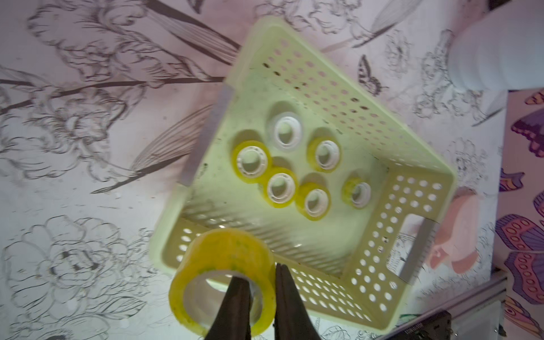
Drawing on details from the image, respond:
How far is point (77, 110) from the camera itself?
18.4 centimetres

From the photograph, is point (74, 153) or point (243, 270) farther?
point (74, 153)

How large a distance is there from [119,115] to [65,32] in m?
0.078

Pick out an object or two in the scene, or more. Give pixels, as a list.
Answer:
- yellow transparent tape roll (220, 258)

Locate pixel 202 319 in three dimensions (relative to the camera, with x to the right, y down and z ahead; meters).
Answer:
(-0.030, 0.068, 0.090)

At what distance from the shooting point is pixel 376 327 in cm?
23.5

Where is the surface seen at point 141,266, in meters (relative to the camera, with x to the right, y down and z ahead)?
(-0.141, 0.106, 0.218)

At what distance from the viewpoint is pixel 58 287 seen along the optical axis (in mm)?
197

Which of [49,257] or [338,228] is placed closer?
[49,257]

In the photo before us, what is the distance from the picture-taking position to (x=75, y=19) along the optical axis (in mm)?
176

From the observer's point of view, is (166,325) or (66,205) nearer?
(66,205)

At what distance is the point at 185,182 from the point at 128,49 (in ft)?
0.495

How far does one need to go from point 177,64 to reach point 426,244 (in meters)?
0.350

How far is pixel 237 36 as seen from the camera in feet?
0.716

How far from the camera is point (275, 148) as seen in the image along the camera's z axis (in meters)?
0.247

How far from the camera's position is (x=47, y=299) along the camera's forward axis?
19.5cm

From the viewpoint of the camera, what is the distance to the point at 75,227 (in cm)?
19.5

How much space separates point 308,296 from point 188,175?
0.185m
